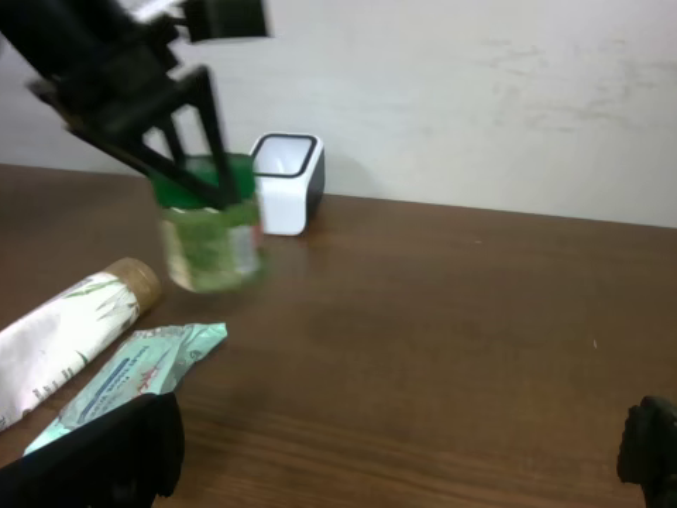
Operator: Facing the lens head-on, would the jar be off to your right or left?
A: right B: left
Robot: A: right
Operator: If each half of the frame held a separate inventory, which half's inventory, left or right, would be missing the jar?
A: right B: left
Robot: A: right
